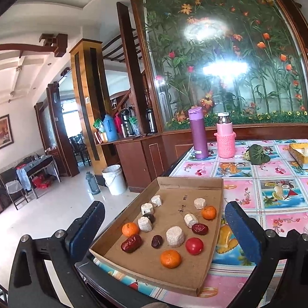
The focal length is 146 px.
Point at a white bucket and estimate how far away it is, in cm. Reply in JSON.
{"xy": [115, 180], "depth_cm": 192.3}
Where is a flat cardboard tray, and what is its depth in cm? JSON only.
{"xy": [189, 183], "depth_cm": 41.7}
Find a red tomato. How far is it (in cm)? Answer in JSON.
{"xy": [194, 246], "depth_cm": 20.5}
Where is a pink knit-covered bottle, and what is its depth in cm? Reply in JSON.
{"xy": [225, 137], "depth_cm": 54.7}
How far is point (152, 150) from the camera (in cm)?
168.4
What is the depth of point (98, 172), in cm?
230.3
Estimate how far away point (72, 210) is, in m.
1.73
